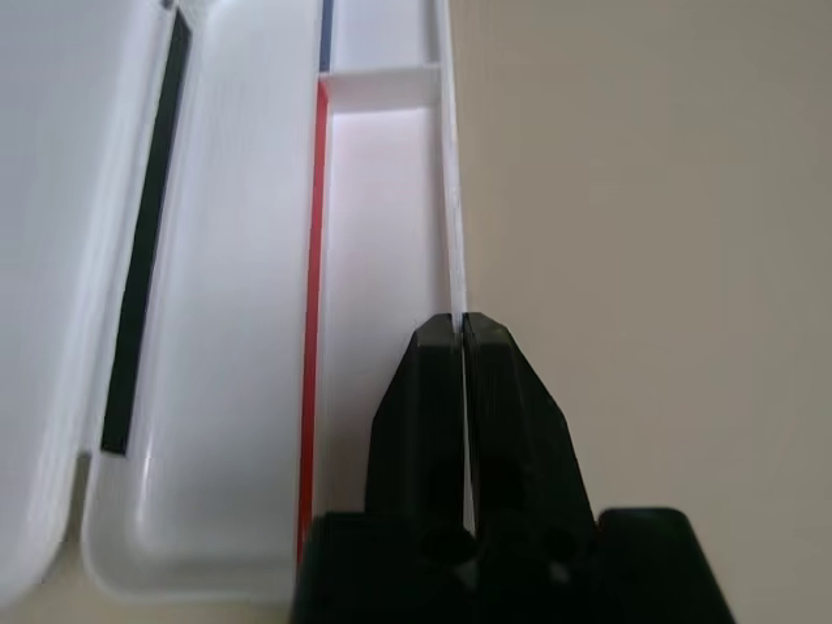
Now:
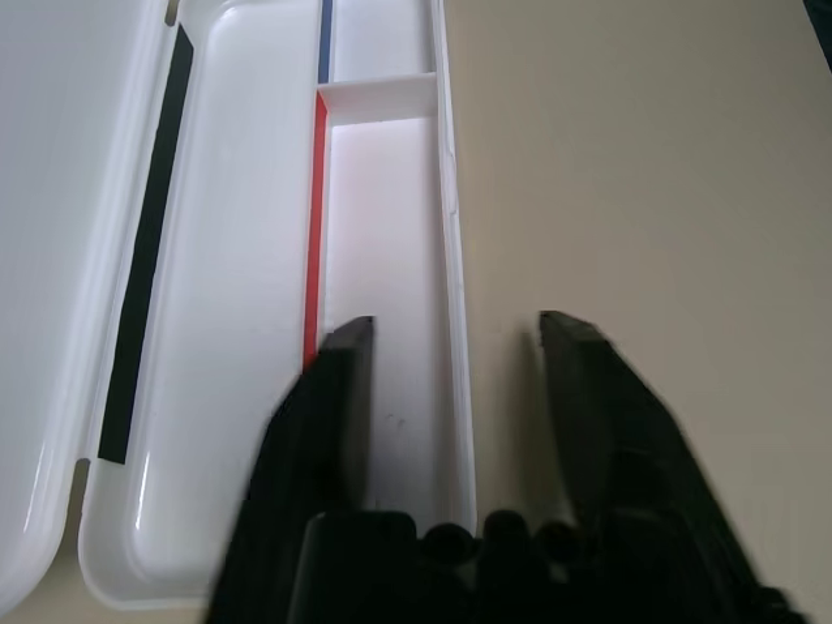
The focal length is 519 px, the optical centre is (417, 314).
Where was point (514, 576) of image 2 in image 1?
on the gripper
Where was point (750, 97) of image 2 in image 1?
out of view
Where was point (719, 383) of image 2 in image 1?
out of view
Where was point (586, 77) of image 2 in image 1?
out of view
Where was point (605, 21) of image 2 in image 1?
out of view
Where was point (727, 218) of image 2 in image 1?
out of view
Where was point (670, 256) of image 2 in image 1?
out of view
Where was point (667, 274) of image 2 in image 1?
out of view
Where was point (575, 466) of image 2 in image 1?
on the gripper
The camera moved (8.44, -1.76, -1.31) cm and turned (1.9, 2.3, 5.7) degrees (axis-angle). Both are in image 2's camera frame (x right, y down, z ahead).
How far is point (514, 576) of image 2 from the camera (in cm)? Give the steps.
Match in image 1: it moves with the camera, so can't triangulate
Depth by eye: about 5.7 cm
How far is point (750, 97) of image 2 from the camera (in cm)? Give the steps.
Match in image 1: out of view, so can't triangulate
Depth by eye: about 15.6 cm
